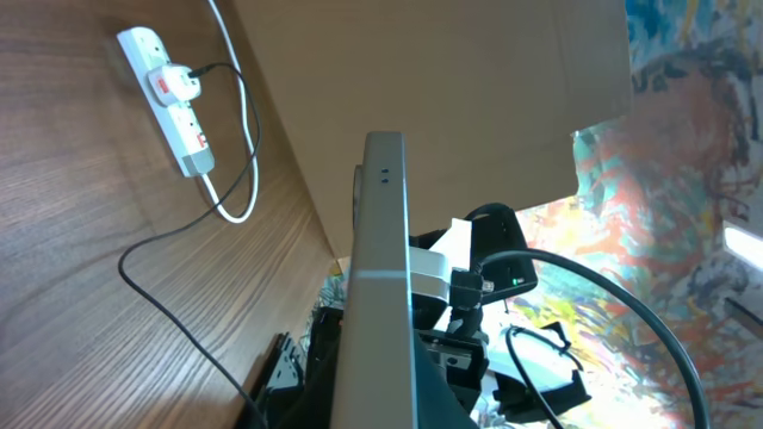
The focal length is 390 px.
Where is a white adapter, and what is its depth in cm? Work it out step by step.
Location: (168, 85)
Edges: (152, 108), (199, 85)
Size in pixels = √((199 - 152)² + (108 - 85)²) = 52 px
True size ≈ 6.9 cm
Depth = focal length × true size / size in pixels = 390 × 6.9 / 52 = 51.8 cm
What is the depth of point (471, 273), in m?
0.183
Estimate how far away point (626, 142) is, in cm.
233.4
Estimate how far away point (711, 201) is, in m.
2.393
